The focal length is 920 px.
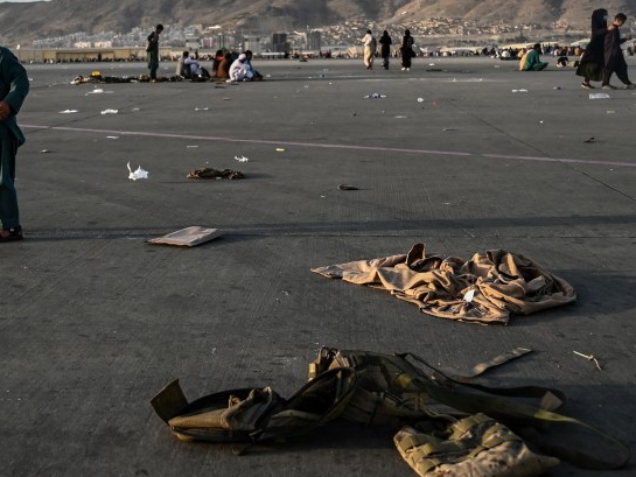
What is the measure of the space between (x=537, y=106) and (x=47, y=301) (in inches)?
635

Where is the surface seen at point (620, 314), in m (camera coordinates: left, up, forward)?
(-1.57, -0.39, 4.91)

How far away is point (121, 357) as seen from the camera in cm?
419

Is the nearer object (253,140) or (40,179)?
(40,179)

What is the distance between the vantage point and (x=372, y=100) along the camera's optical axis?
72.0 feet

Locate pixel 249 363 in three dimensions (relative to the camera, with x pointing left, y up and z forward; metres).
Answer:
(0.30, -0.55, 4.10)

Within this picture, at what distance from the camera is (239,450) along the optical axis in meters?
3.29

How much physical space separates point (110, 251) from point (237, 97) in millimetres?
18442

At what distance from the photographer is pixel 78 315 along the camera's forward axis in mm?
4852

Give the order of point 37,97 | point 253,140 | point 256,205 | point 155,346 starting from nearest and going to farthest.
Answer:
point 155,346, point 256,205, point 253,140, point 37,97

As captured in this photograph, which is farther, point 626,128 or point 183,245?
point 626,128

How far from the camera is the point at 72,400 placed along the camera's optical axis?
3.69 meters

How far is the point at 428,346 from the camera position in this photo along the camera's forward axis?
4.41 metres

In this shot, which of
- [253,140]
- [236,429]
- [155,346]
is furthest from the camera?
[253,140]

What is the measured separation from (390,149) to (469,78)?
22.6 metres

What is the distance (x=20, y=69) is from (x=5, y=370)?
133 inches

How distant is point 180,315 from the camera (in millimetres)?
4855

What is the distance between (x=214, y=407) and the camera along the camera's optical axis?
11.2 ft

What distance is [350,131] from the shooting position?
48.5ft

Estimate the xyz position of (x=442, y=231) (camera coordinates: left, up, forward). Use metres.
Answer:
(-0.93, 0.06, 6.97)

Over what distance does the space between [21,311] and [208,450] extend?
205 cm

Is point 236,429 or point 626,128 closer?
point 236,429

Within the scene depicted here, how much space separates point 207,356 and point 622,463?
6.03 feet
